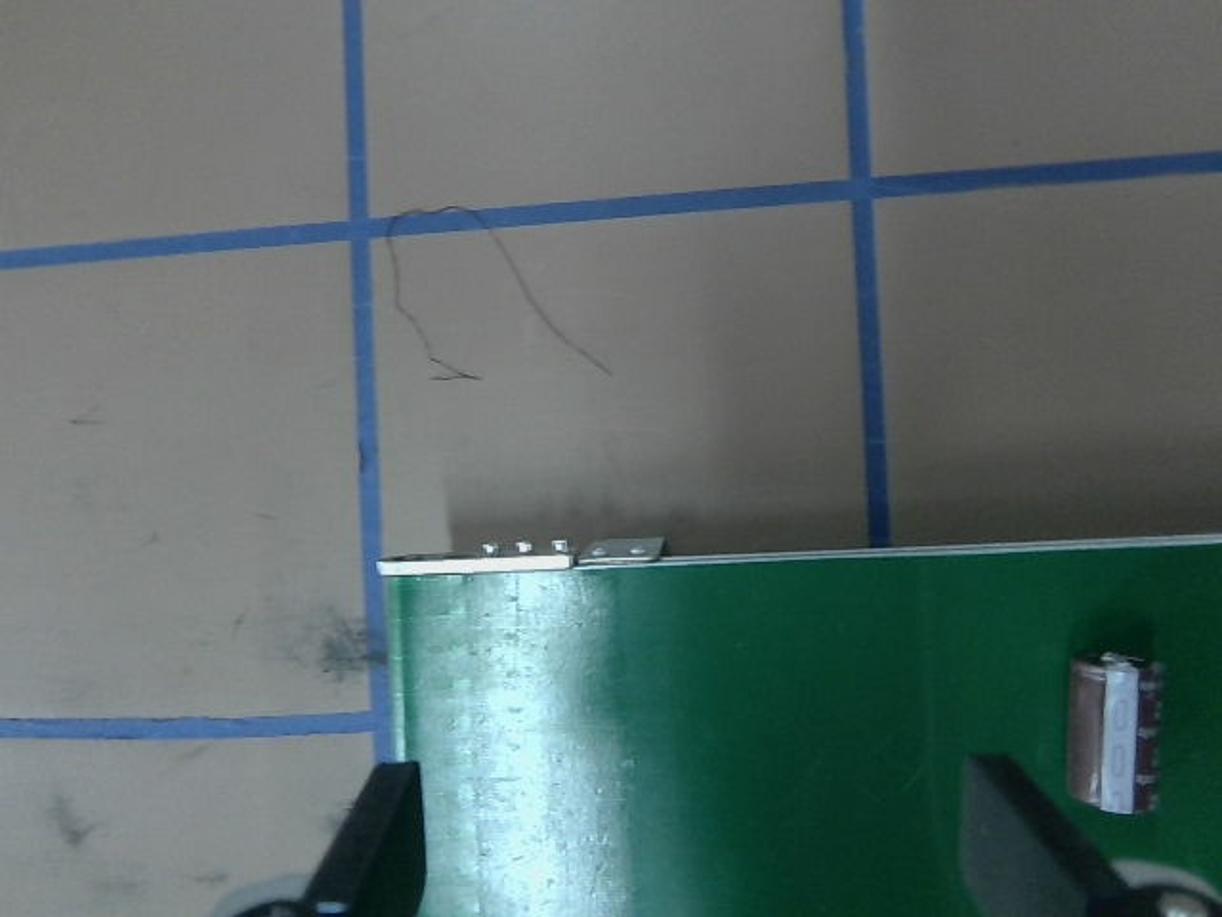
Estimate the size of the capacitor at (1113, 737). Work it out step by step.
Real size: about 5.9 cm
Edge pixels: (1110, 810), (1117, 654)
Size in the image = sqrt((1117 - 1110)^2 + (810 - 654)^2) = 156 px
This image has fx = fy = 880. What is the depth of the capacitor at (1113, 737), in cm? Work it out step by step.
Depth = focal length * real size / size in the image = 880 * 5.9 / 156 = 33.3 cm
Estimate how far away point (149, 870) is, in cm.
44.6
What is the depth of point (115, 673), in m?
0.449
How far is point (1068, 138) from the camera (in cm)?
40.2
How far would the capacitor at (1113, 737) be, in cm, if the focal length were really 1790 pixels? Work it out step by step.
Depth = focal length * real size / size in the image = 1790 * 5.9 / 156 = 67.7 cm
